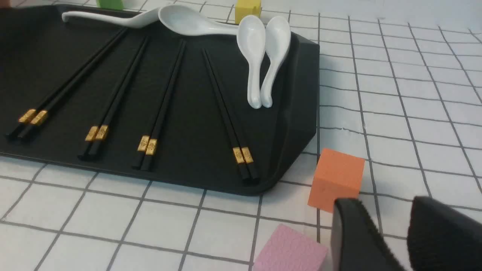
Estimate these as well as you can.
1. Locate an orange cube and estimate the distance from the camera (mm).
(334, 179), 263 mm
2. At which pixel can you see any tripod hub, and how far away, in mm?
I can't tell, because I don't see any tripod hub.
